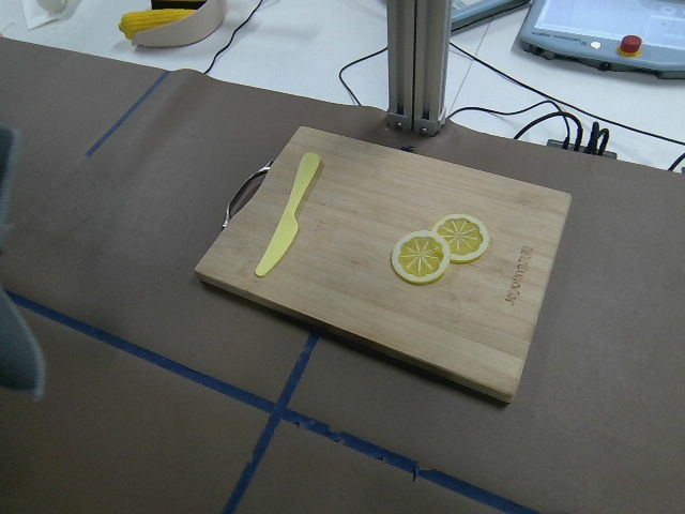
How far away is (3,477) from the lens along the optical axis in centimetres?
42.5

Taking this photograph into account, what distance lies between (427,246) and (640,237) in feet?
0.714

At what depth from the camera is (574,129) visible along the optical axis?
2.410 feet

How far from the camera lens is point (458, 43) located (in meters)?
0.902

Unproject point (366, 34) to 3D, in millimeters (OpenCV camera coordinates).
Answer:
(44, -424, 951)

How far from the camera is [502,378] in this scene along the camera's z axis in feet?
1.375

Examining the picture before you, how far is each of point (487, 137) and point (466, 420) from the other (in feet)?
1.137

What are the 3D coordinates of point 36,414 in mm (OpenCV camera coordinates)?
(-283, 147, 454)

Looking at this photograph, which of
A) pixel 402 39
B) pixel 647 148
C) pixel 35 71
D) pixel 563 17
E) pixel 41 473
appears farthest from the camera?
pixel 563 17

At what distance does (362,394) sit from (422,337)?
74 millimetres

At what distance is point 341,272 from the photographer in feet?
1.628

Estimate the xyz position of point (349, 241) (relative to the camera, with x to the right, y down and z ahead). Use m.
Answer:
(0.006, -0.014, 0.517)

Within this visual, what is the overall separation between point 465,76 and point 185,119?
471mm

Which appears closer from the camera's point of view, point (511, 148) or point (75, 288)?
point (75, 288)

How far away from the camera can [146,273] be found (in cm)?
53.6

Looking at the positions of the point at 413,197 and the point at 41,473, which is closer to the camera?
the point at 41,473

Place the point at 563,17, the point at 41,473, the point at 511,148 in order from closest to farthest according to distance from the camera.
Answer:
the point at 41,473, the point at 511,148, the point at 563,17

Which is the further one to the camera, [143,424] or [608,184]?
[608,184]

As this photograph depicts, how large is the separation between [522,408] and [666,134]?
53.3 centimetres

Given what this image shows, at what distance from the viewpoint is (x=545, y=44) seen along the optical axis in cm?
84.1

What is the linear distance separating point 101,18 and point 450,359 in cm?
108.5

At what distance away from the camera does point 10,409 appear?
0.460m

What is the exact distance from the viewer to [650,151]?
701mm
